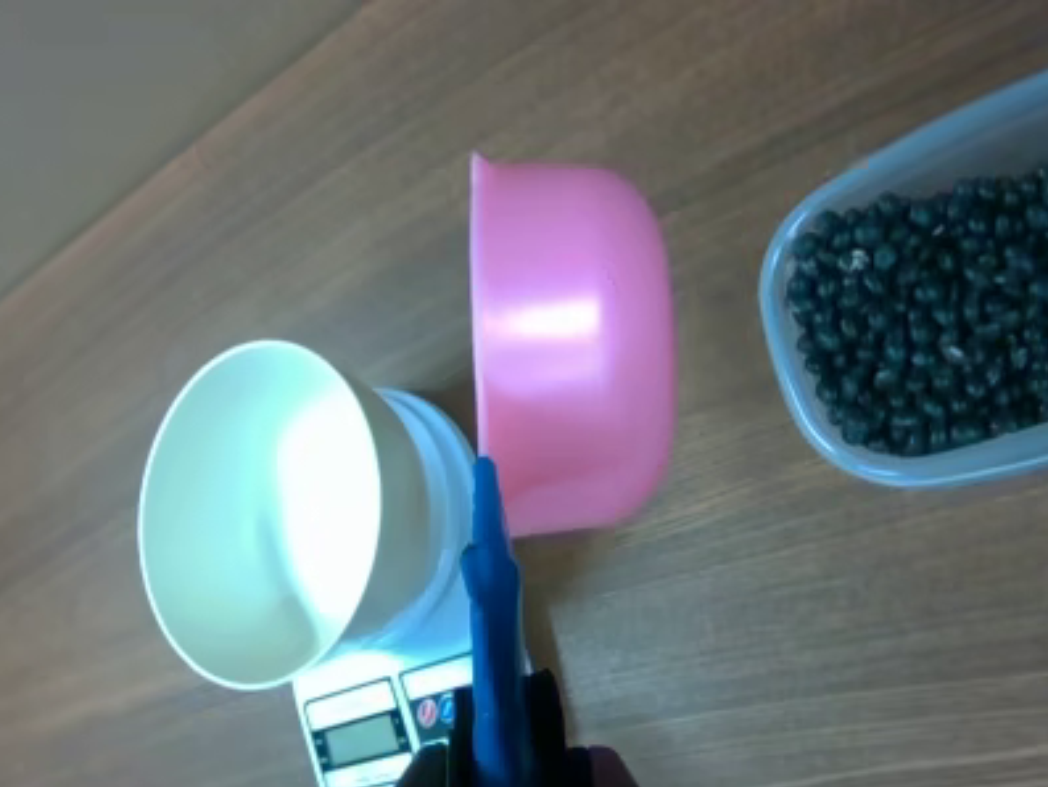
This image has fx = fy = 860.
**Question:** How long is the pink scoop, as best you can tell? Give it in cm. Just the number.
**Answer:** 6.2

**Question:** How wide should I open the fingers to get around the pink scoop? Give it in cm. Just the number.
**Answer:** 3.4

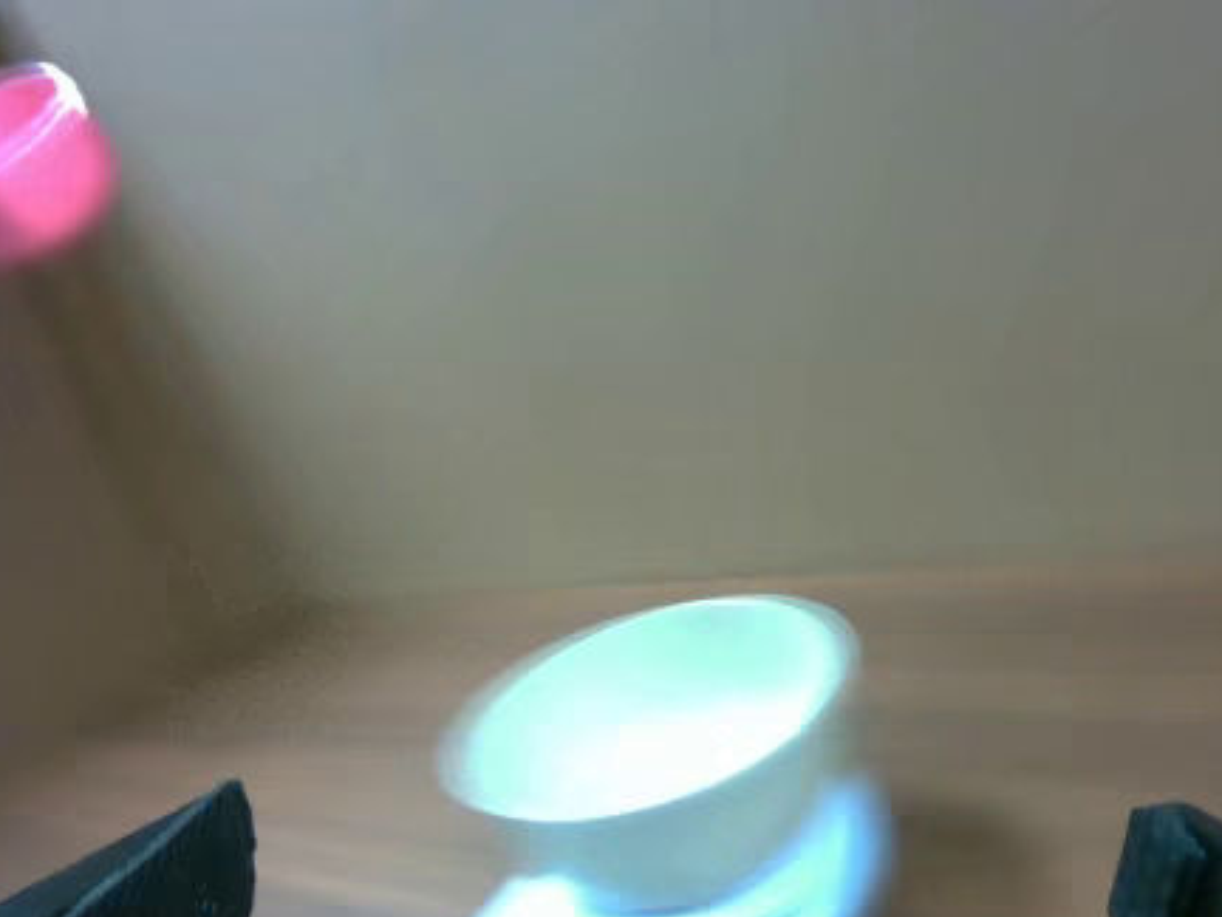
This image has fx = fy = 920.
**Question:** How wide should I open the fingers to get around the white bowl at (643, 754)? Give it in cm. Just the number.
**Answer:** 14.3

